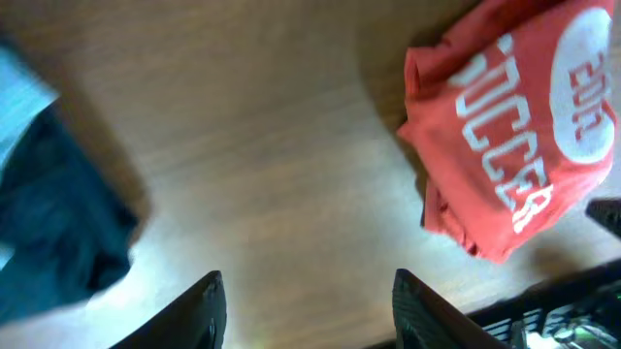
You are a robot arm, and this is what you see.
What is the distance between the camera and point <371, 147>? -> Looks like 27.8 cm.
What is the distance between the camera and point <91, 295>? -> Looks like 23.6 cm.
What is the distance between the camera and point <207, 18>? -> Looks like 20.8 cm.
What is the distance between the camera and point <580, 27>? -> Looks like 21.0 cm.
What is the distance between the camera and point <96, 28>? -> Looks like 19.8 cm.
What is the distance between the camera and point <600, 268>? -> Looks like 45.2 cm.
